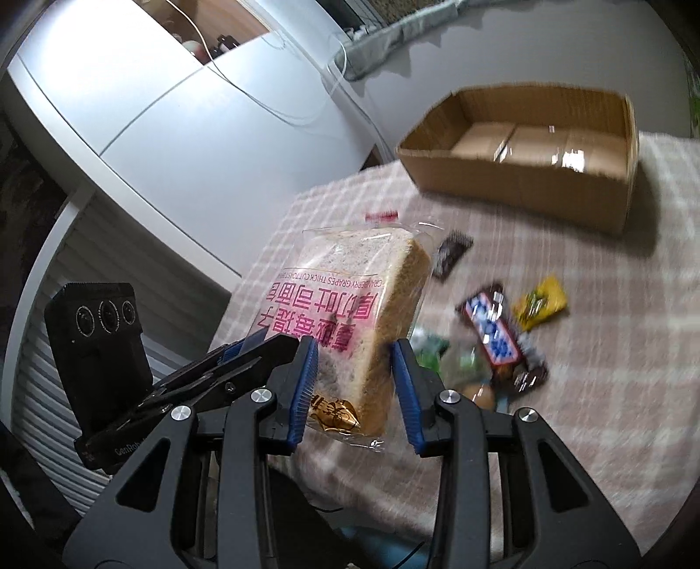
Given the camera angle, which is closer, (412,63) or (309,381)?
(309,381)

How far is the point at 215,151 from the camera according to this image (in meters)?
0.458

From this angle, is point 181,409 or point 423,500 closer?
point 181,409

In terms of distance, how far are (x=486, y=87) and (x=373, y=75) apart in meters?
0.493

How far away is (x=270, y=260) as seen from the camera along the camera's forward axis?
46.6 centimetres

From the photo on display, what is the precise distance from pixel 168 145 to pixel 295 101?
36.1 cm

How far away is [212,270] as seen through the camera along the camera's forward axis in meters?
0.466

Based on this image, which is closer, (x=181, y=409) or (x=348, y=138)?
(x=181, y=409)

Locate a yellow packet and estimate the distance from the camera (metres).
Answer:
(540, 302), 0.156 metres

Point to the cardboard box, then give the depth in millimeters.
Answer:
(538, 149), 231 millimeters

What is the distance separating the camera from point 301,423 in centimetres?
7.3

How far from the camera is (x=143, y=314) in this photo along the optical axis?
457mm

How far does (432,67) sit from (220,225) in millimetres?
651

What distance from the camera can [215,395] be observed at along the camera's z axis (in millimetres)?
101

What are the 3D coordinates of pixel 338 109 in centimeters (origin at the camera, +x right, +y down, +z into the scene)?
(-3.7, -50.8, 71.1)

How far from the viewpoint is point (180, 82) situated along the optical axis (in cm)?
37.2

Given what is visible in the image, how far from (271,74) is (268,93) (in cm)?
6.8

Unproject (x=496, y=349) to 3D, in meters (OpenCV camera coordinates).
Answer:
(0.093, 0.046, 0.150)

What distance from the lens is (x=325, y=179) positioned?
0.684 meters
